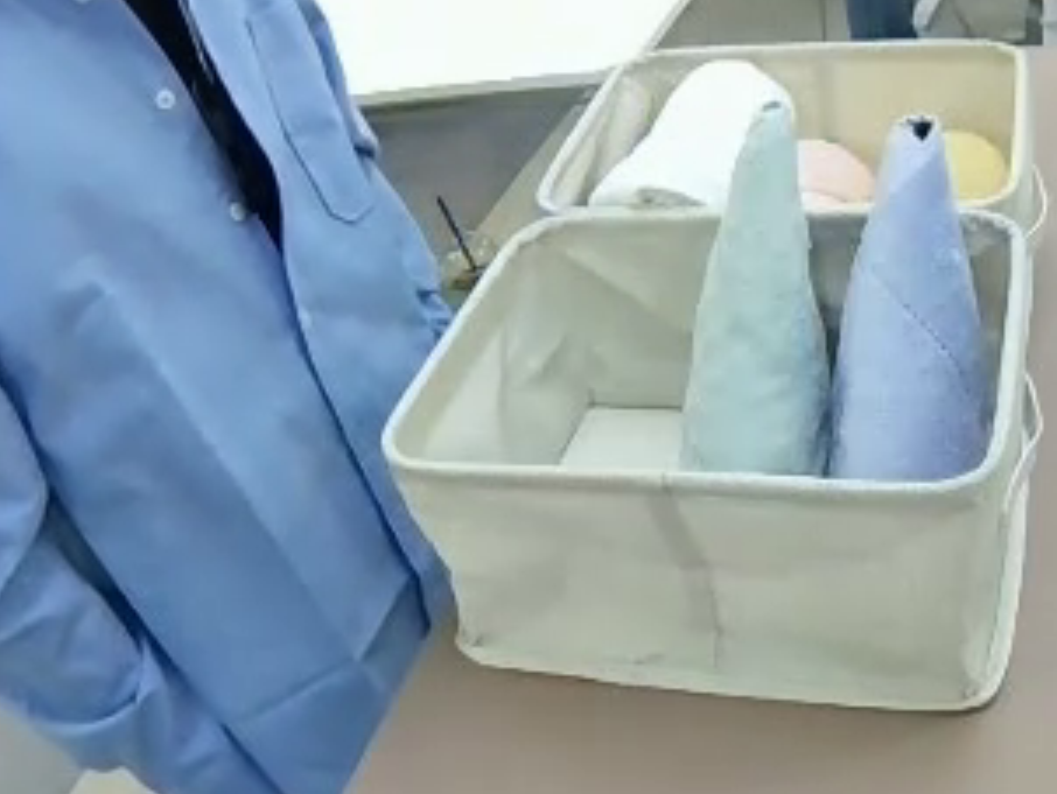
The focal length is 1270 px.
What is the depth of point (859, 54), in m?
0.815
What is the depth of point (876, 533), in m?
0.506
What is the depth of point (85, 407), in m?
0.513
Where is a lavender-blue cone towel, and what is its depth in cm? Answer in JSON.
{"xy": [915, 400], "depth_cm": 57.4}
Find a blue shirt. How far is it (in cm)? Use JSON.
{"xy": [82, 417], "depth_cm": 51.5}
